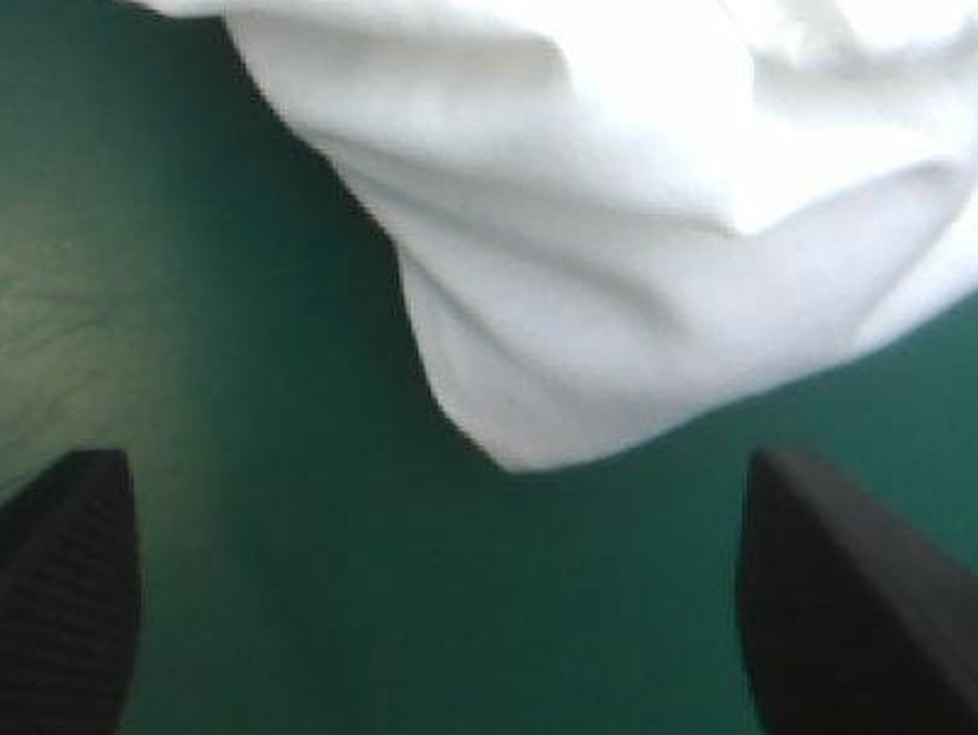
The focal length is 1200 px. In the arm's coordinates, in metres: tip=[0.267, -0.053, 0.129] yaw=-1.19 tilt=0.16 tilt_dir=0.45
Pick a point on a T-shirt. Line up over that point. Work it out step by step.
T-shirt: at (641, 181)
Spot straight below the gripper: (449, 431)
Offset right in the picture ≈ 0.019 m
Offset up in the picture ≈ 0.033 m
Picture right, in the arm's axes = (cos(yaw), sin(yaw)) = (cos(-1.19), sin(-1.19)) = (0.372, -0.928)
Picture up, in the arm's axes = (-sin(yaw), cos(yaw)) = (0.928, 0.372)
Move = offset right × picture right + offset up × picture up = 0.019 × (0.372, -0.928) + 0.033 × (0.928, 0.372) = (0.038, -0.005) m
Goal = tip + move = (0.267, -0.053) + (0.038, -0.005) = (0.305, -0.058) m
Distance to move = √(0.038² + (-0.005)²) = 0.038 m
Lined up before the move (within 0.02 m)? 0.038 ≥ 0.02, so no
